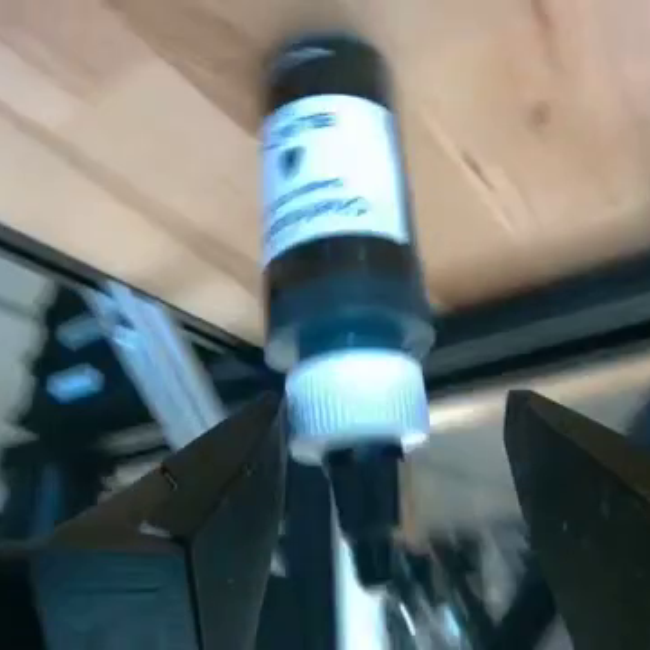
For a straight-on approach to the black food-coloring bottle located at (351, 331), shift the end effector 0.011 metres left and 0.017 metres up.
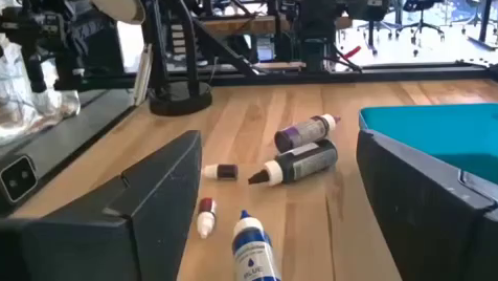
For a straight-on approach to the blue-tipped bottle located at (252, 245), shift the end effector 0.013 metres left and 0.164 metres down.
